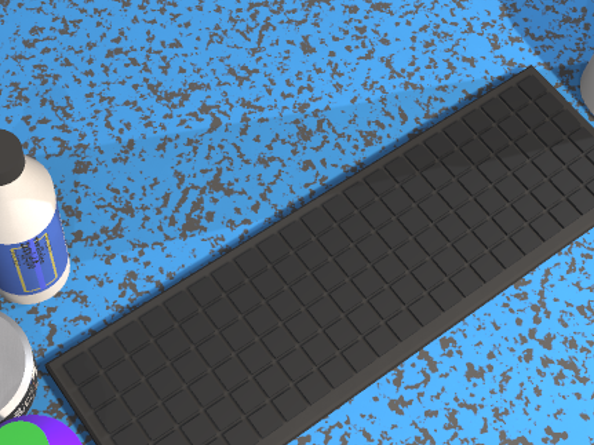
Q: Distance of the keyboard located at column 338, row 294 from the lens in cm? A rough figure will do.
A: 70
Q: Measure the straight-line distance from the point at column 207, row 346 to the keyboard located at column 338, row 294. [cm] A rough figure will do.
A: 10
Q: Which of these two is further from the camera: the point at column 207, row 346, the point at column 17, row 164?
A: point at column 207, row 346
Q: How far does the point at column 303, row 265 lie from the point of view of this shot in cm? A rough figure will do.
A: 71
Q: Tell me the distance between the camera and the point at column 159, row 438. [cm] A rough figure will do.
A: 65
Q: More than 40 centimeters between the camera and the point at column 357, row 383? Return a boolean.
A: True
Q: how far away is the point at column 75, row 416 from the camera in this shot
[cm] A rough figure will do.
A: 66
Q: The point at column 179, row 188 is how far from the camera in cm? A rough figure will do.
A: 75
